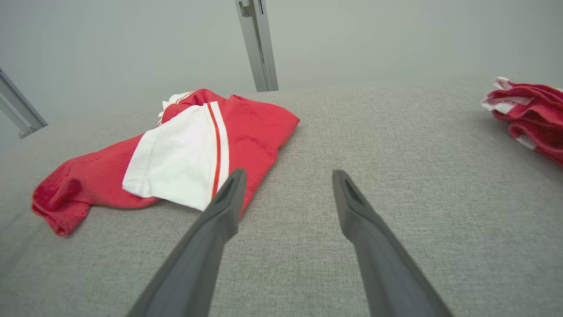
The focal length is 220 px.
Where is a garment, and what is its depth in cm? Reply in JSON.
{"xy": [185, 159], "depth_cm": 22.1}
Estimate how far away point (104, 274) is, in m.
0.172
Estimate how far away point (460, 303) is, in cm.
12.6
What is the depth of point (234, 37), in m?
0.637
